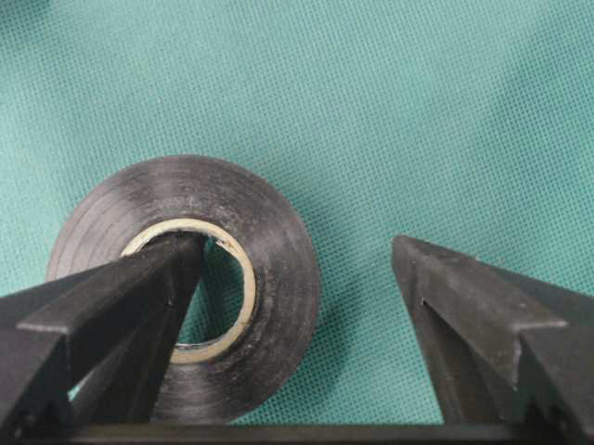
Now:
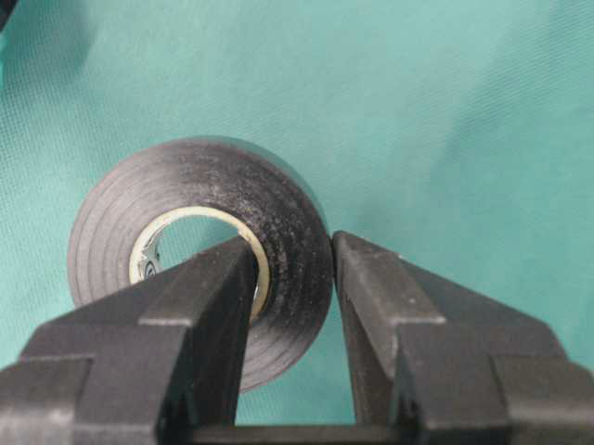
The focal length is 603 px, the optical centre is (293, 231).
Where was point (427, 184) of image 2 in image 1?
[468, 151]
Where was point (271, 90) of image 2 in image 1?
[275, 37]
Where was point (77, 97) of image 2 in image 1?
[38, 50]
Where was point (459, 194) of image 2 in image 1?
[508, 163]
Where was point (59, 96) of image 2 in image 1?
[16, 49]
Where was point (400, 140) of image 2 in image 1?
[434, 97]
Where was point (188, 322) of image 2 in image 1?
on the gripper
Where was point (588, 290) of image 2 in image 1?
out of view
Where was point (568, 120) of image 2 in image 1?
out of view
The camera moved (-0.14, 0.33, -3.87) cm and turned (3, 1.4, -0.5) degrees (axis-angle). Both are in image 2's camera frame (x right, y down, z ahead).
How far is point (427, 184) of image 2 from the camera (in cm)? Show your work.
Same point in image 1: (468, 151)
Lens distortion: small
Corrected for the turn = (468, 151) rotated by (-3, -1.4, 0.5) degrees = (452, 185)
Disparity in x = 452 - 427 = 25 px
Pixels from centre = 452 - 293 = 159 px
Depth = (focal length · move right - pixels from centre · move ahead) / disparity = (603 · (-0.14) - 159 · (-3.87)) / 25 = (-84.42 - (-615.33)) / 25 = 530.91 / 25 = 21.2 cm
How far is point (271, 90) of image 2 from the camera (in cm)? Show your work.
Same point in image 1: (275, 37)
Lens distortion: small
Corrected for the turn = (275, 37) rotated by (-3, -1.4, 0.5) degrees = (262, 71)
Disparity in y = 71 - 90 = -19 px
Pixels from centre = 71 - 231 = -160 px
Depth = (focal length · move down - pixels from centre · move ahead) / disparity = (603 · 0.33 - (-160) · (-3.87)) / (-19) = (198.99 - 619.2) / (-19) = -420.21 / (-19) = 22.1 cm
